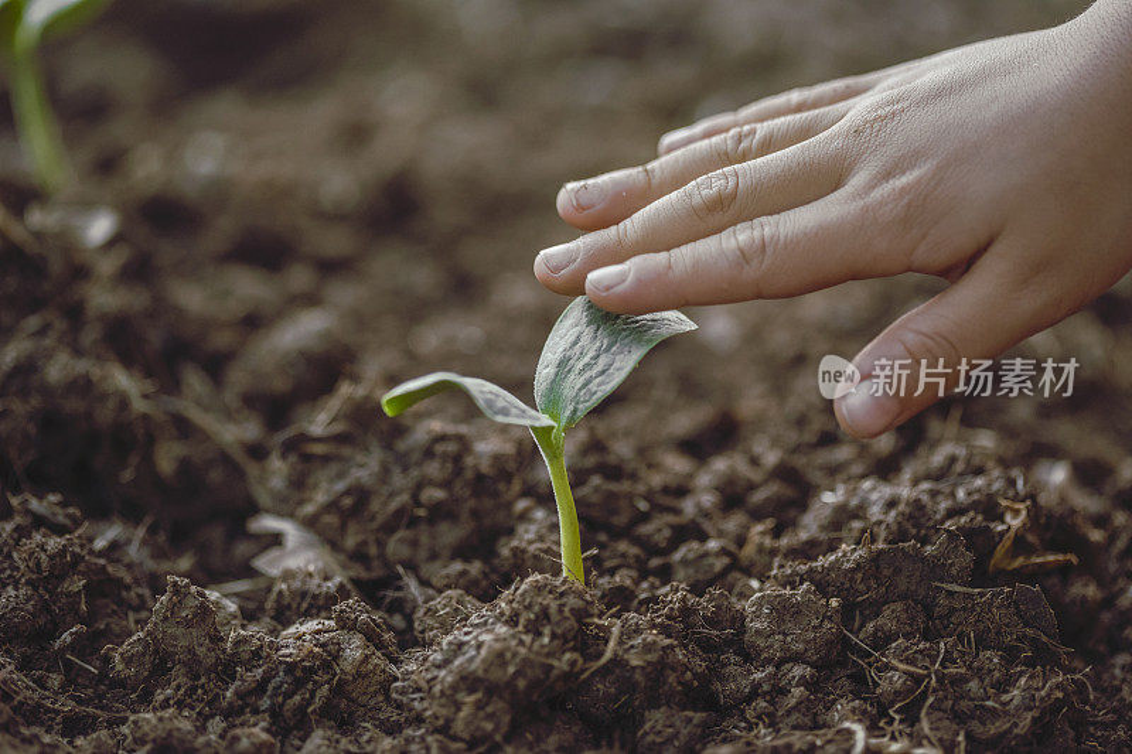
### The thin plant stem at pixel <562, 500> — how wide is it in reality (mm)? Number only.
4

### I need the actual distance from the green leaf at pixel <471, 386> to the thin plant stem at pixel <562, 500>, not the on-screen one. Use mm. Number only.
36

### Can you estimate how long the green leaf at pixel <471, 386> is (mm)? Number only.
34

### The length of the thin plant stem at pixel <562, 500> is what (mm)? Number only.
34

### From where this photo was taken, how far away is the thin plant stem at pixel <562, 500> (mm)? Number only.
250

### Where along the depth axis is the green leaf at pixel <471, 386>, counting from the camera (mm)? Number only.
231

